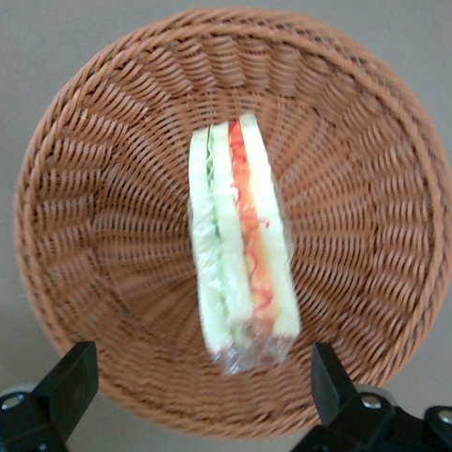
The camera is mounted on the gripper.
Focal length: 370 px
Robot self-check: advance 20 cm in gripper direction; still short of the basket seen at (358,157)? No
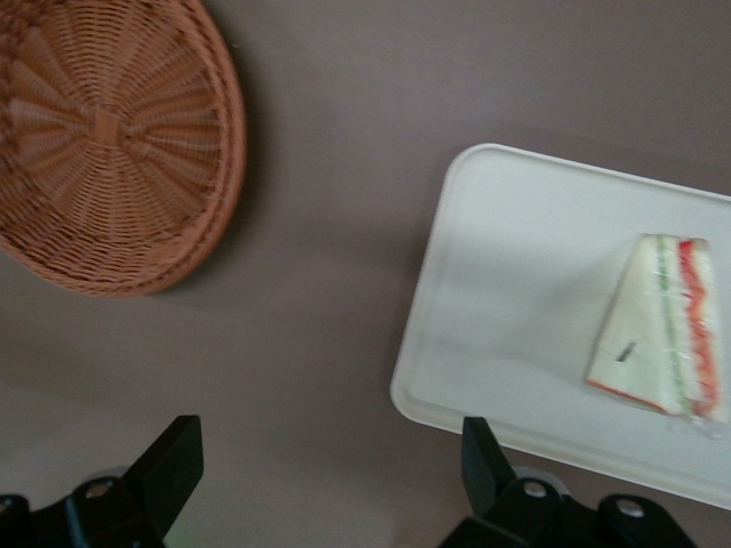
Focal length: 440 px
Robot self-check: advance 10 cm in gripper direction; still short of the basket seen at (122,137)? Yes
